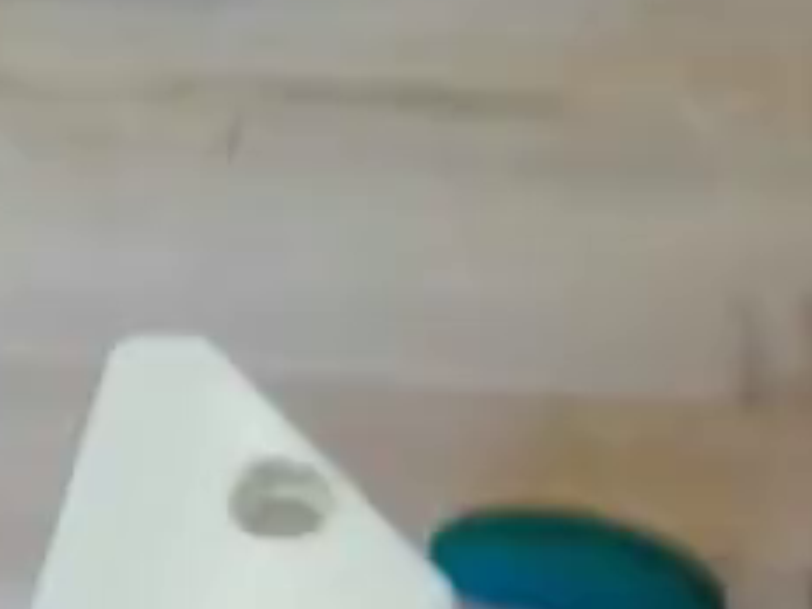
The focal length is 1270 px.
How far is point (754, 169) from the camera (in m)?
0.490
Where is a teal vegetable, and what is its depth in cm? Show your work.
Location: (575, 572)
Endpoints: (428, 546), (721, 595)
Span in the image = sqrt((721 - 428)^2 + (595 - 546)^2) = 297 px
Real span: about 9.0 cm
Distance from the camera = focal length * real span / span in the image = 1270 * 9.0 / 297 = 38.5 cm
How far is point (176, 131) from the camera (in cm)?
51.8
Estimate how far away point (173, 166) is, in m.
0.509
